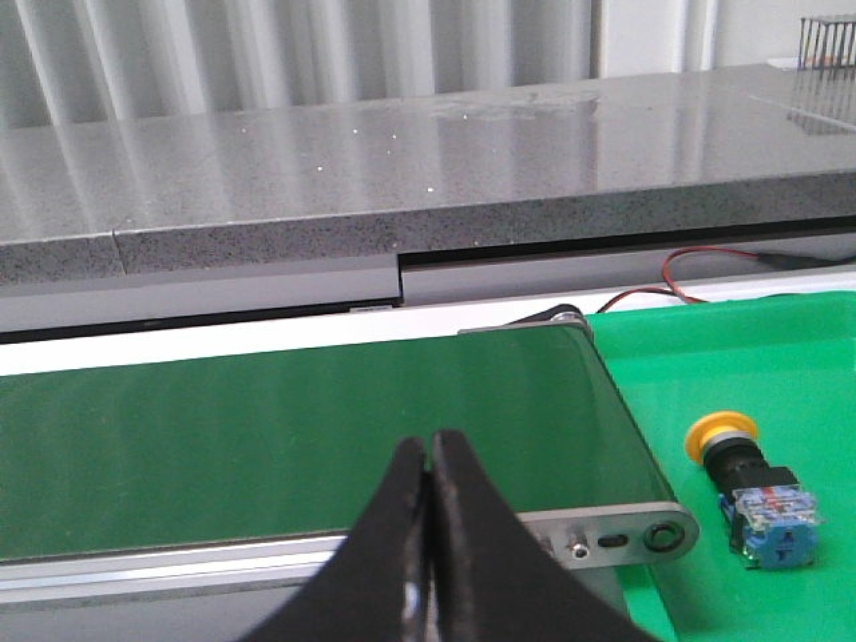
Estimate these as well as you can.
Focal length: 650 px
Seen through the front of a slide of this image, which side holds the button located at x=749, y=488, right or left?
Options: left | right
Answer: right
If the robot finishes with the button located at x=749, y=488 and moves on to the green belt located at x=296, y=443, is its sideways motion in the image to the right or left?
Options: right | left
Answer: left
